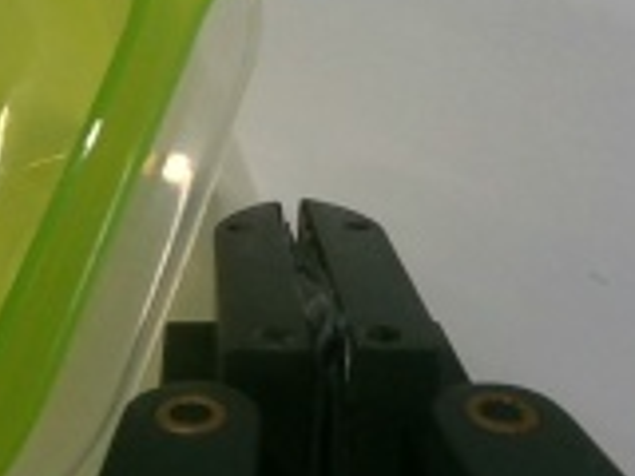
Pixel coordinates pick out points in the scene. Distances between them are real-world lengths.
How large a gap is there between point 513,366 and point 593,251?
20 millimetres

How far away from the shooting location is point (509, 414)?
0.076 metres

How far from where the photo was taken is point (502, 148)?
13.7 centimetres

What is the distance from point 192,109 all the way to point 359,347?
82 mm

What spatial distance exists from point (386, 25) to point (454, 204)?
0.037 meters

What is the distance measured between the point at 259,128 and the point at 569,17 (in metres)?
0.053

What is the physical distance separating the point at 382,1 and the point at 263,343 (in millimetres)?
91

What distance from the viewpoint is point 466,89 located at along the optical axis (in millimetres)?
143

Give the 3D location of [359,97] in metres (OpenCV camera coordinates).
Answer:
(0.007, -0.024, 0.147)

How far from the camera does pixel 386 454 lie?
0.261 ft

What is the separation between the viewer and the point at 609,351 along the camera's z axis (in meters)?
0.122

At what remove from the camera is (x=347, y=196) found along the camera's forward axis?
0.140m

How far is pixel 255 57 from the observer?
0.155m

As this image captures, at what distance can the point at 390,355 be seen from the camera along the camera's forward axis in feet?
0.258

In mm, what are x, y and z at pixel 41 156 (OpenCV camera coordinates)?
(-50, -15, 152)

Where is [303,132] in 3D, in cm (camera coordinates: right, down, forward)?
(-0.3, -1.8, 14.7)

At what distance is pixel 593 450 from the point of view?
0.071m

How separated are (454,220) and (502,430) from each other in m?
0.064
